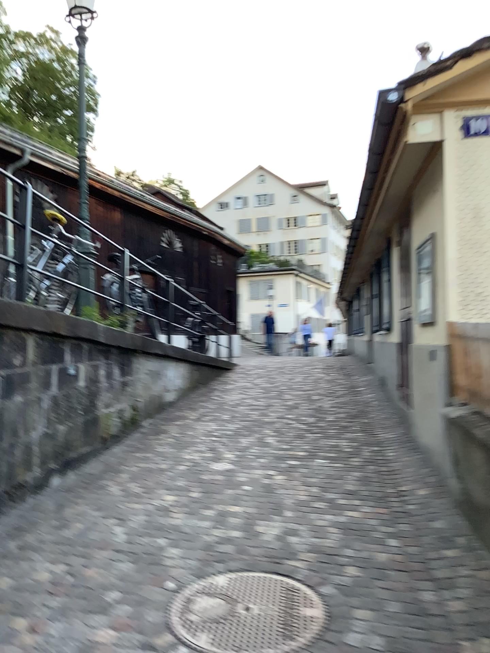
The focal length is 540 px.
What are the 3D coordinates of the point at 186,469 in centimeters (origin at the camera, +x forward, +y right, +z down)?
(456, -48, 126)

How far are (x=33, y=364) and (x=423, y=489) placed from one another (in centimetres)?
303

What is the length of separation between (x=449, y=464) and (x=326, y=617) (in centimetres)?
149

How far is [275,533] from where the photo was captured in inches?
130

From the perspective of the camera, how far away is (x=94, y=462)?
15.6ft

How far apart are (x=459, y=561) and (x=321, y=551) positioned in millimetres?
727

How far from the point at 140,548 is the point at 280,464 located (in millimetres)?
1857

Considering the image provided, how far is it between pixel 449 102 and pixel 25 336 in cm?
356

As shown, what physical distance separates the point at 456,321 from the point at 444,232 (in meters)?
0.72

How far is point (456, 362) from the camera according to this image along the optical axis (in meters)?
3.70

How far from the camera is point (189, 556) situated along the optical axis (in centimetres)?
301

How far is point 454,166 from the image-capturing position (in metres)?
4.02

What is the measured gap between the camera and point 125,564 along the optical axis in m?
2.92

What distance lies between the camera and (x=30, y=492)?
13.0ft

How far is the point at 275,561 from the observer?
2947 mm

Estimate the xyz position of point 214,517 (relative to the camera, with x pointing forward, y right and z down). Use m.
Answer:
(3.53, -0.19, 1.29)

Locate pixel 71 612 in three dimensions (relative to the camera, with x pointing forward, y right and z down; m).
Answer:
(2.45, -0.77, 1.32)

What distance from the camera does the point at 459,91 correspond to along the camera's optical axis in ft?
13.2
